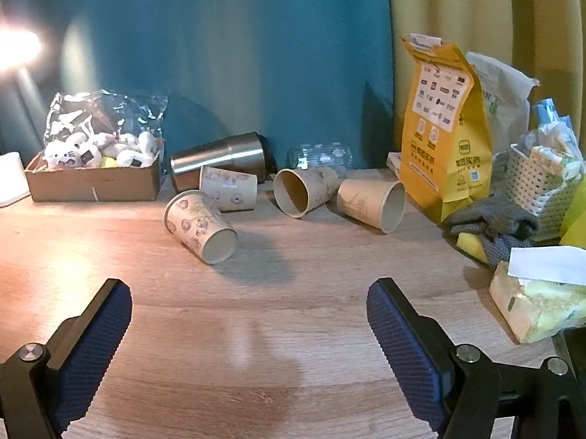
1. Claim one: the paper cup at pixel [192, 217] is bigger than the yellow paper bag at pixel [446, 144]. Claim two: the yellow paper bag at pixel [446, 144] is bigger than the paper cup at pixel [192, 217]. Which claim is false, claim two or claim one?
Claim one.
2. Suppose the yellow paper bag at pixel [446, 144] and the paper cup at pixel [192, 217] traded containers that were each made to measure. Which would end up with spare room, the paper cup at pixel [192, 217] or the yellow paper bag at pixel [446, 144]?
The paper cup.
3. What sign is the paper cup at pixel [192, 217]'s horizontal offset from centre if rightward counts as positive, negative or positive?
Negative.
4. Moving the paper cup at pixel [192, 217] away from the photo's centre by pushing: which side is the pusher on, right or left?
Right.
